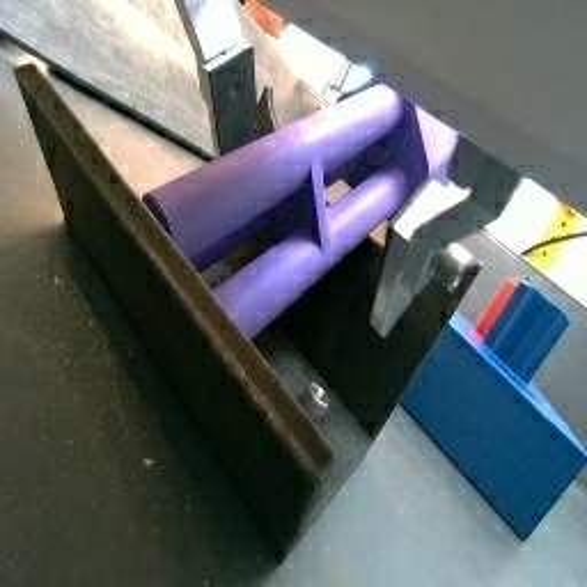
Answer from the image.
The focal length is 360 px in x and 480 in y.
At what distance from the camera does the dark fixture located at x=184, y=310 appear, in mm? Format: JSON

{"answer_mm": 77}

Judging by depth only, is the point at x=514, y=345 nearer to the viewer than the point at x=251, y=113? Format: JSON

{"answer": false}

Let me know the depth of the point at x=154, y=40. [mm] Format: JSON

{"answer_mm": 346}

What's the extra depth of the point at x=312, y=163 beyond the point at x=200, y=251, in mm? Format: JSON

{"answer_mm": 22}

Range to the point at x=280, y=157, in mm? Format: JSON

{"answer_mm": 111}

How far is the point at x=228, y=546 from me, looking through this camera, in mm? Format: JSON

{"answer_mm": 83}

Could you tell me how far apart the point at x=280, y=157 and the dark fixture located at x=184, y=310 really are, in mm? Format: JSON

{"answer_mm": 52}

